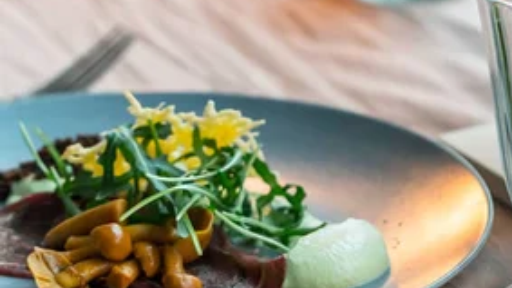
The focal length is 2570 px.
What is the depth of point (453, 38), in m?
1.095
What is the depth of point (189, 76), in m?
1.056
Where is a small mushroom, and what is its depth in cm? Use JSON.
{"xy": [85, 223], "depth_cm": 84.5}
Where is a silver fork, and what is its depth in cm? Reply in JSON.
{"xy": [89, 64], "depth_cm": 105.0}
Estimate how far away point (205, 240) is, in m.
0.845
